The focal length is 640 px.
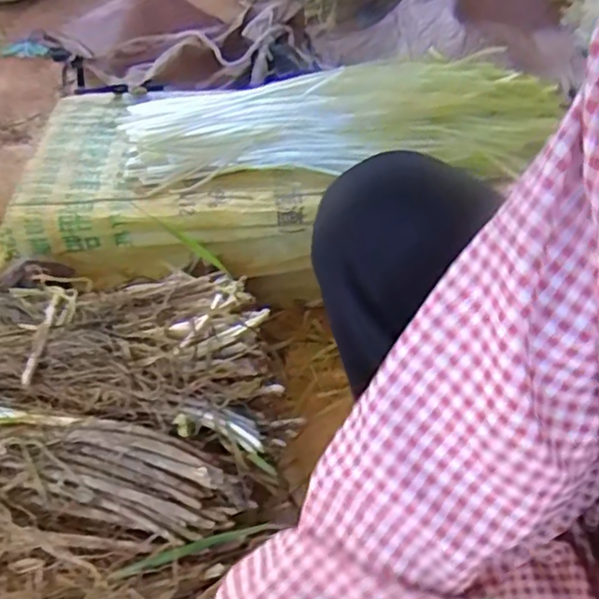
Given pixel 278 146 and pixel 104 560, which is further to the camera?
pixel 278 146

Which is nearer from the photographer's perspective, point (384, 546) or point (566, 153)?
point (566, 153)

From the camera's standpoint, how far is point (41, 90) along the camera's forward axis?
1201mm

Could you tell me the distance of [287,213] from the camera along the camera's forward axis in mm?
742

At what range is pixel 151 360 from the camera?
21.12 inches

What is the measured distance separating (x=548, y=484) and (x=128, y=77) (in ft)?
3.655

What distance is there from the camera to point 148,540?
47.7 centimetres

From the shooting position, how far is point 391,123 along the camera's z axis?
80.0 cm

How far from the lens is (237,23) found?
1284mm

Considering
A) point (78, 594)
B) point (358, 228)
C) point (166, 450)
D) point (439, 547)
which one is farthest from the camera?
point (166, 450)

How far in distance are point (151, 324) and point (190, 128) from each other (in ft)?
1.020

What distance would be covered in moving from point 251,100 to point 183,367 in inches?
15.94

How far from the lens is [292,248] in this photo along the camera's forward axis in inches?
29.92

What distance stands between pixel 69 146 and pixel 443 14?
0.769 metres

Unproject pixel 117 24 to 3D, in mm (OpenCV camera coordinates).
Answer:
(-359, -540, 1253)

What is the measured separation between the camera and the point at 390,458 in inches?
12.61

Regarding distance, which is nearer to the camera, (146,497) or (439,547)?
(439,547)

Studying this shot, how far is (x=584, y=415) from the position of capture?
295 mm

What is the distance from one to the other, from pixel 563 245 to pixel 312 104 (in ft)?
1.890

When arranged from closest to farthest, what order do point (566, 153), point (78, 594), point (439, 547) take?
point (566, 153)
point (439, 547)
point (78, 594)

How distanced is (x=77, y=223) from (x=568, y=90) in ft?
2.730

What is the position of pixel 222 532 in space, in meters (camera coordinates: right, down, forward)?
(-0.059, 0.178, 0.488)

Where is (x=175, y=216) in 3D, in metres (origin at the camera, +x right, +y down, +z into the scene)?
(-0.144, -0.096, 0.740)
